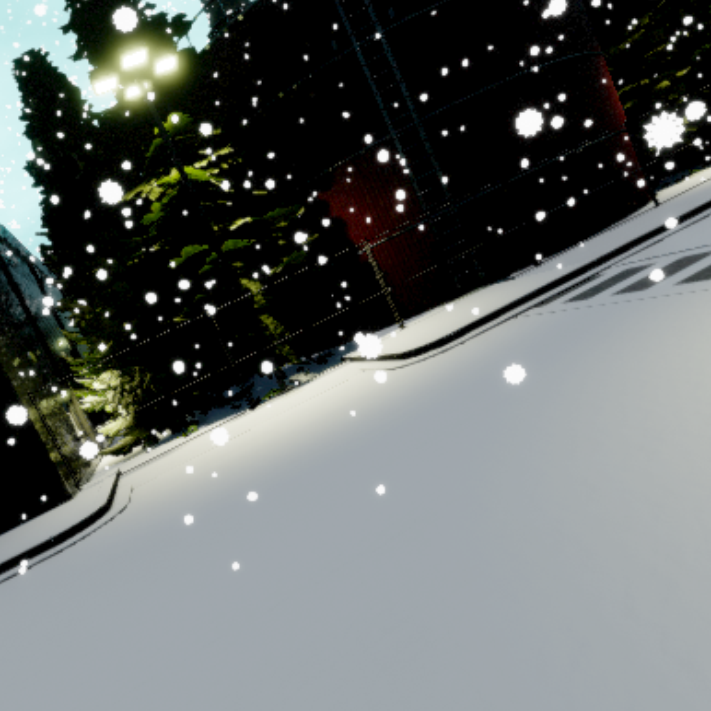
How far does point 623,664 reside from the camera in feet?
10.0

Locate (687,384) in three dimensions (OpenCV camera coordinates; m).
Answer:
(3.27, 0.30, 6.19)

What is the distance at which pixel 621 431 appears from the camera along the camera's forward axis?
572 centimetres

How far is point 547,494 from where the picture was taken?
5.11 m

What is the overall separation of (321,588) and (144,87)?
1561 cm

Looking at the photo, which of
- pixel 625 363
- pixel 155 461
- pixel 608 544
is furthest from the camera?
pixel 155 461

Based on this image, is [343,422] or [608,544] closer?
[608,544]

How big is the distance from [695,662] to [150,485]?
39.7ft

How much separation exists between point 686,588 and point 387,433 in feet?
18.8

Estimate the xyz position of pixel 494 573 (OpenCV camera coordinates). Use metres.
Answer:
(0.98, 1.58, 4.30)

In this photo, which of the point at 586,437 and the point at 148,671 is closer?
the point at 148,671

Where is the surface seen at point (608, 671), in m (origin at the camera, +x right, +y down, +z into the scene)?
(1.26, 1.60, 3.05)

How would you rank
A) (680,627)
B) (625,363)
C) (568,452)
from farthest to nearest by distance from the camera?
(625,363) → (568,452) → (680,627)

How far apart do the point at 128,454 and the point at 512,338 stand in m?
13.2

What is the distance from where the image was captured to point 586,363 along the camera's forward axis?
26.9 ft

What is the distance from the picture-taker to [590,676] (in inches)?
120

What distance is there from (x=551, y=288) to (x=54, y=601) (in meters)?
12.3

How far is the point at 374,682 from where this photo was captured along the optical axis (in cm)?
364

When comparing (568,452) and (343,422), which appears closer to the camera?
(568,452)

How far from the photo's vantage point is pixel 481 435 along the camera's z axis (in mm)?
7188

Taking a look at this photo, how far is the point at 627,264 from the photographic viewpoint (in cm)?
1419

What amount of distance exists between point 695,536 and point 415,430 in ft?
16.1

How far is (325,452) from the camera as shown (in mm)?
9449
